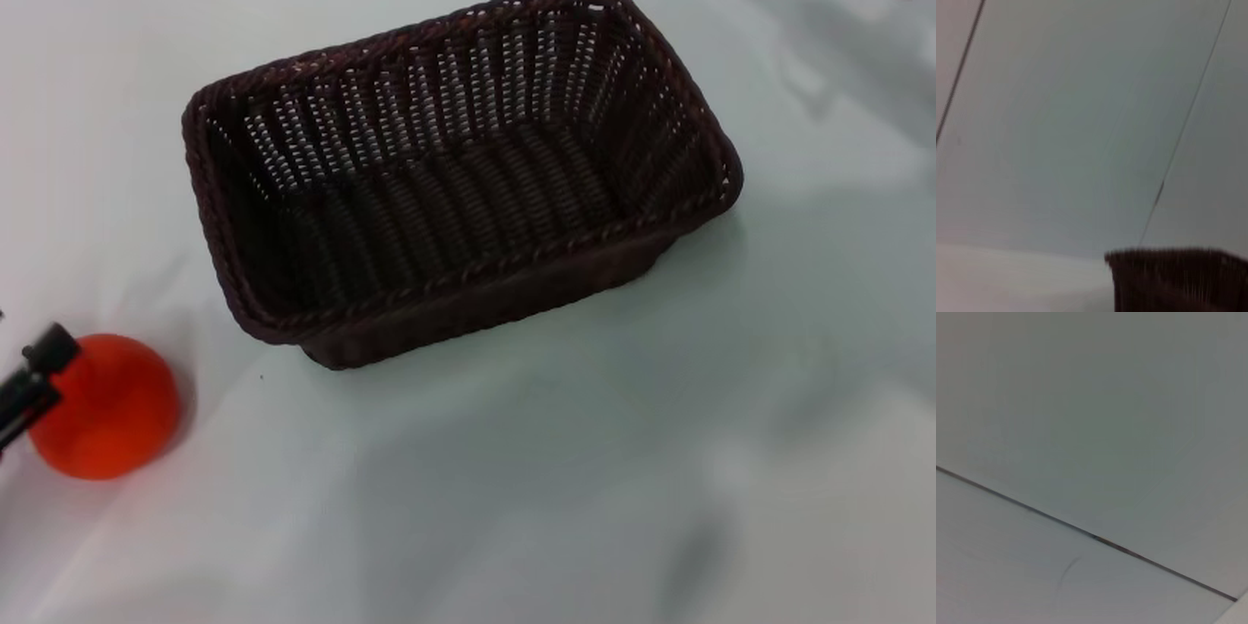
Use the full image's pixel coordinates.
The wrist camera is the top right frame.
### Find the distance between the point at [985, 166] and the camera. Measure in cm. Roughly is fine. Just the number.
59

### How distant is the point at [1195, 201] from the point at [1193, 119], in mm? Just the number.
172

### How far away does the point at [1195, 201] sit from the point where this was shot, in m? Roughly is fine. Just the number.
0.81

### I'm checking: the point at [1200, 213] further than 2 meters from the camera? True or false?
false

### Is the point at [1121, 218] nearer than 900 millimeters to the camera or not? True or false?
true

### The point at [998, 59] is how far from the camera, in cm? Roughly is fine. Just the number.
56

